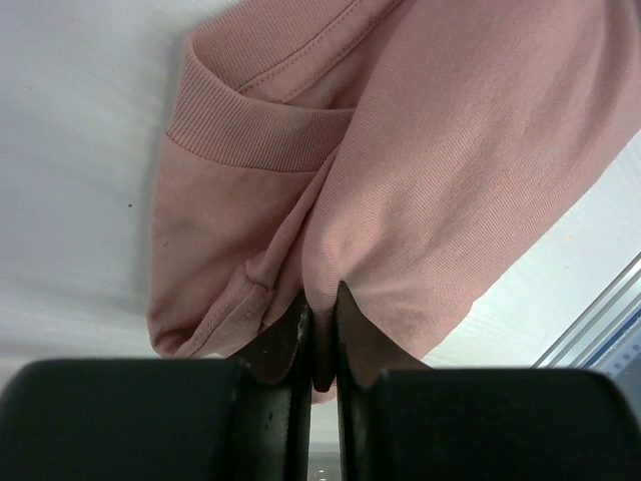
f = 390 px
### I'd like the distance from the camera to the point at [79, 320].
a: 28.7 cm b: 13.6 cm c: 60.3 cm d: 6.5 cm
b: 13.6 cm

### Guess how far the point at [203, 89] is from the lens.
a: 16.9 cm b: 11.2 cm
b: 11.2 cm

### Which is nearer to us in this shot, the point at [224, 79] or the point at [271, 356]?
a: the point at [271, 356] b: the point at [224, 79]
a: the point at [271, 356]

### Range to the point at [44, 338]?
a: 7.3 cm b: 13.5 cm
b: 13.5 cm

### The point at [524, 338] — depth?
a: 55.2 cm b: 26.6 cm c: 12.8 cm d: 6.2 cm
b: 26.6 cm

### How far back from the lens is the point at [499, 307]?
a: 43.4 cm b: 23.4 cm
b: 23.4 cm

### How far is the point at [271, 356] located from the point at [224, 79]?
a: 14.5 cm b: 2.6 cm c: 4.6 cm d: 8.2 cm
d: 8.2 cm

